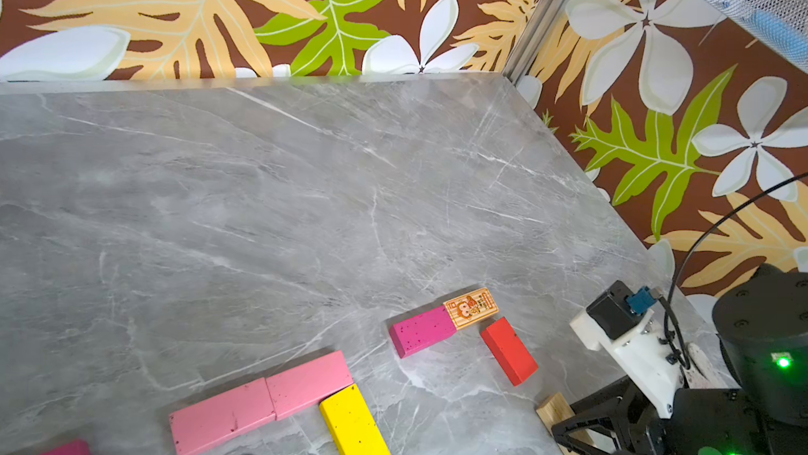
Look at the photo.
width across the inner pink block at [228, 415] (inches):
1.2
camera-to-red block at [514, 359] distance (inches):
14.3
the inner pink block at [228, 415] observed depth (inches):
9.8
